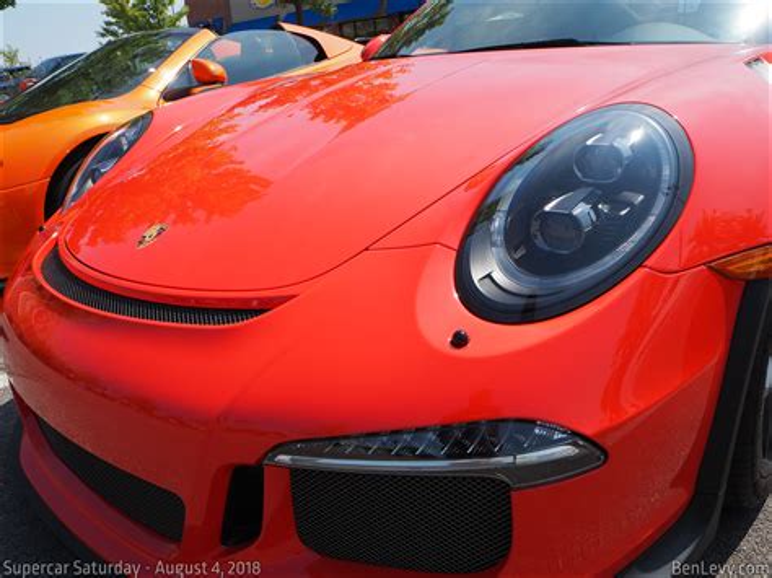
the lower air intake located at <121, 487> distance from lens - 6 ft.
